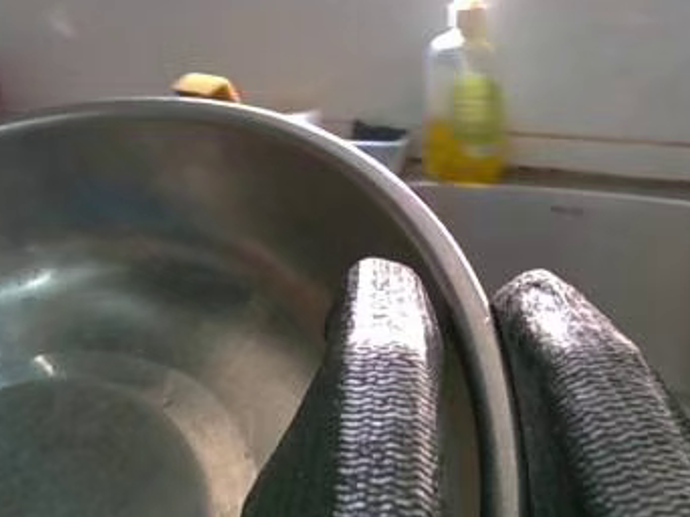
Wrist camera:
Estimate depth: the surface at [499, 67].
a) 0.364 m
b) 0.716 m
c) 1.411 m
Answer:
b) 0.716 m
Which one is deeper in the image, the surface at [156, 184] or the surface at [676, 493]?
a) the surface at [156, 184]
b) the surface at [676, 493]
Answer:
a) the surface at [156, 184]
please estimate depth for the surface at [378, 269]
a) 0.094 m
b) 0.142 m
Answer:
a) 0.094 m
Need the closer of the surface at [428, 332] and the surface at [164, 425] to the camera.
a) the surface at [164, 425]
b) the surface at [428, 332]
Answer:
b) the surface at [428, 332]
